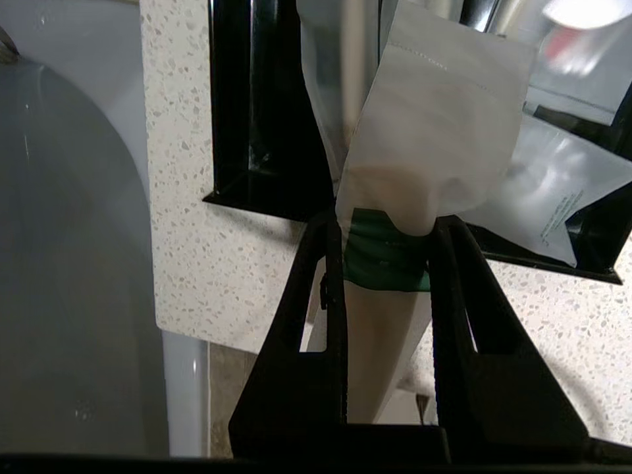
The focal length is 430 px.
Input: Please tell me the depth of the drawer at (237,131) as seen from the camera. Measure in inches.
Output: The camera is 9.3 inches from the drawer at (237,131).
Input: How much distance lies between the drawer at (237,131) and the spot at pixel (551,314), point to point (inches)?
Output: It's about 8.6 inches.
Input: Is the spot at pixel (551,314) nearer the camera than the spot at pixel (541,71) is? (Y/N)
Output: N
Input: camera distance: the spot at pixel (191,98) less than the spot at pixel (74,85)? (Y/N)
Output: Y
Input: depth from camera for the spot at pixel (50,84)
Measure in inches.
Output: 23.1 inches, roughly.
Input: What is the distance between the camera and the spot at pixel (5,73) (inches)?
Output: The spot at pixel (5,73) sits about 23.7 inches away.
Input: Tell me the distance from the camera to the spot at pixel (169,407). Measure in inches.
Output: Depth: 28.9 inches.
